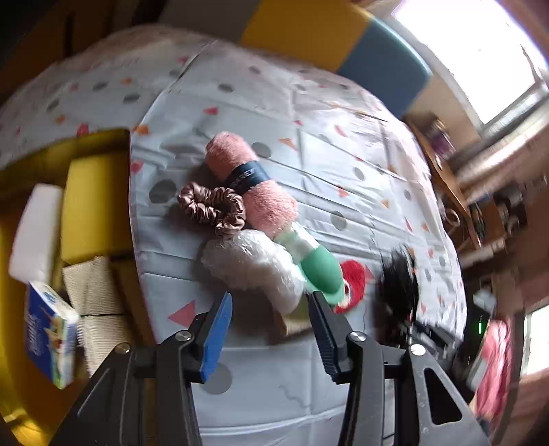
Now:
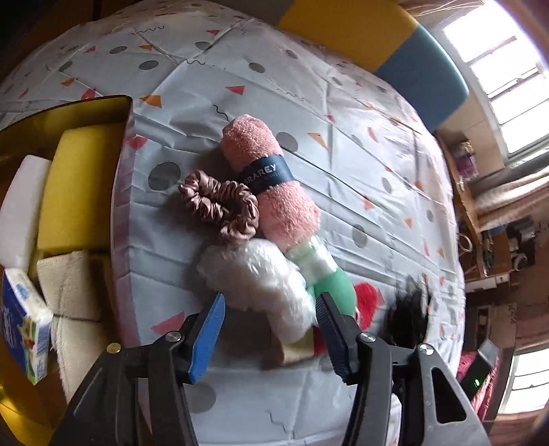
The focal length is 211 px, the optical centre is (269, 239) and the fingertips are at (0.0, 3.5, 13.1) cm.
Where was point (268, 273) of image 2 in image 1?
[259, 253]
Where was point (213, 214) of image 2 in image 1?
[208, 216]
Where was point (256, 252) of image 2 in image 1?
[247, 238]
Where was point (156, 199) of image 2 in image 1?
[159, 211]
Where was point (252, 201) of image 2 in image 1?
[238, 199]
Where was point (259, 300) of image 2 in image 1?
[255, 278]
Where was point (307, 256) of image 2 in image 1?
[291, 238]
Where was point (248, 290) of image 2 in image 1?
[245, 270]
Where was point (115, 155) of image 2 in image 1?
[122, 177]
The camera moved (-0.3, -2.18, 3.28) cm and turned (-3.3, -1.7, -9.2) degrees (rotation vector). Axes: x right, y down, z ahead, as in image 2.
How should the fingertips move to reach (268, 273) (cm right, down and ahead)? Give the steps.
In image 1: (259, 253)
Lens distortion: small
Without the rotation = (259, 253) rotated by (3.3, 1.7, 9.2) degrees = (264, 240)
Disparity in y = 240 − 273 = -33 px
Pixels from centre = 240 − 239 = 1 px
Depth = (focal length × move down − pixels from centre × move ahead) ÷ disparity = (211 × (-2.18) − 1 × 3.28) ÷ (-33) = (-459.98 − 3.28) ÷ (-33) = -463.26 ÷ (-33) = 14.0 cm
Right of the camera = (x − centre x) × depth ÷ focal length = (268 − 269) × 14.0 ÷ 211 = -0.1 cm
Down from the camera = (y − centre y) × depth ÷ focal length = (273 − 239) × 14.0 ÷ 211 = 2.3 cm
Offset = (right, down, depth) − fingertips = (-0.1, 2.3, 14.0) − (0.0, 3.5, 13.1) = (-0.1, -1.2, 0.9) cm
Between the fingers? maybe
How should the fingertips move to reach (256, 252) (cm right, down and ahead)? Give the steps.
In image 1: (247, 238)
Lens distortion: small
Without the rotation = (247, 238) rotated by (3.3, 1.7, 9.2) degrees = (255, 223)
Disparity in y = 223 − 252 = -29 px
Pixels from centre = 223 − 239 = -16 px
Depth = (focal length × move down − pixels from centre × move ahead) ÷ disparity = (211 × (-2.18) − (-16) × 3.28) ÷ (-29) = (-459.98 − (-52.48)) ÷ (-29) = -407.5 ÷ (-29) = 14.1 cm
Right of the camera = (x − centre x) × depth ÷ focal length = (256 − 269) × 14.1 ÷ 211 = -0.9 cm
Down from the camera = (y − centre y) × depth ÷ focal length = (252 − 239) × 14.1 ÷ 211 = 0.9 cm
Offset = (right, down, depth) − fingertips = (-0.9, 0.9, 14.1) − (0.0, 3.5, 13.1) = (-0.9, -2.6, 1.0) cm
Between the fingers? no
